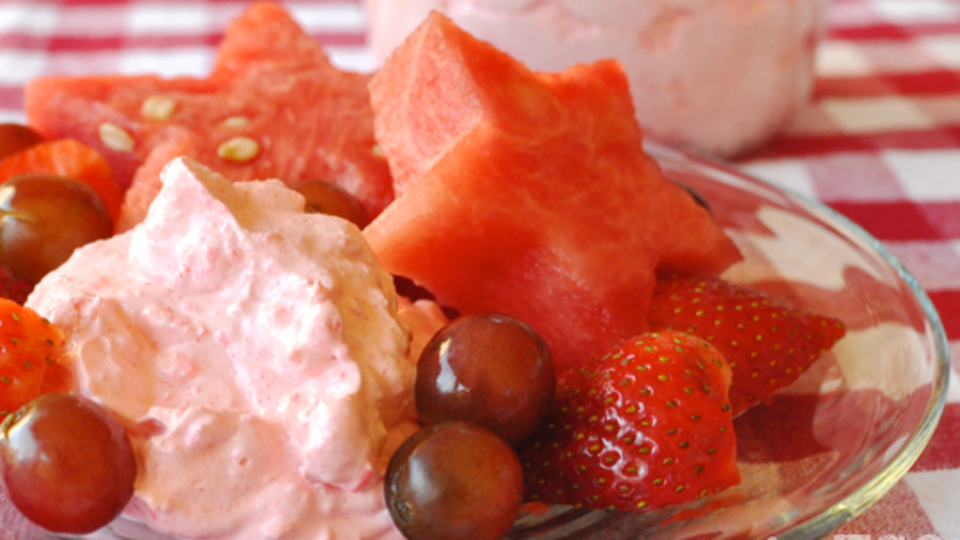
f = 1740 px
the pink whipped dessert located at (x=243, y=366) camera depth = 26 centimetres
the strawberry located at (x=637, y=428) grip opening = 3 centimetres
the red grape located at (x=65, y=464) width = 2 centimetres
